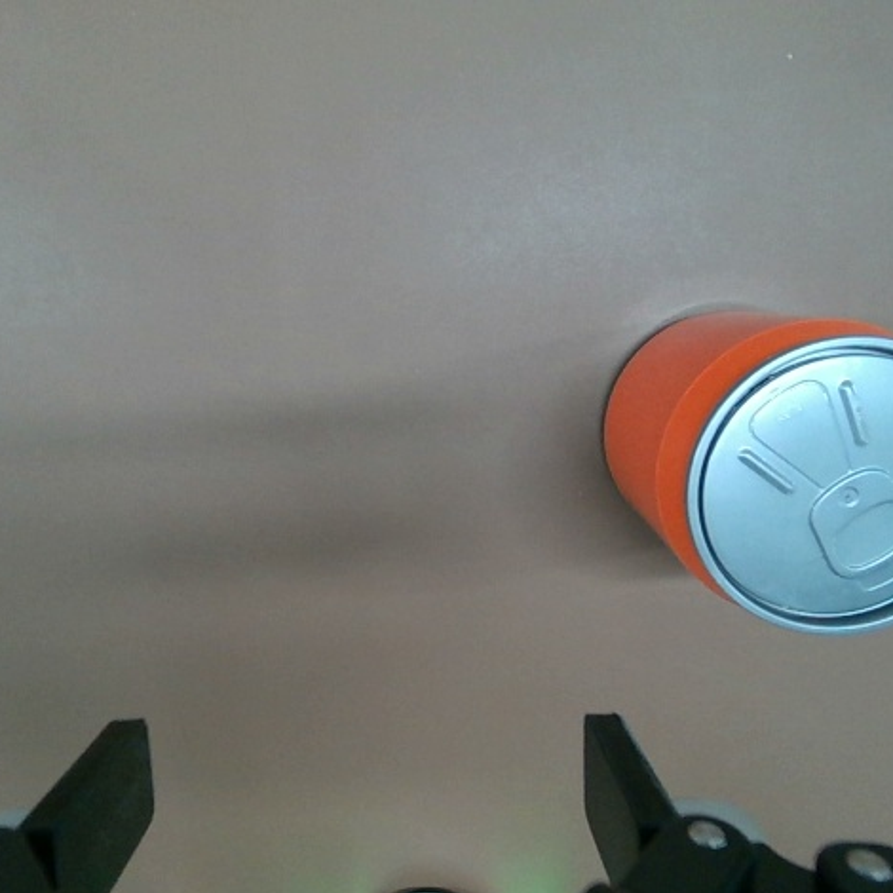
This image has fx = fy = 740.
- After going 40 cm forward, am I still short of the can? Return a boolean.
- False
- Left or right: which way must the jaws travel to line up with the can?
- Right
- To aim at the can, must I shift up or down in what my camera sees?
- Up
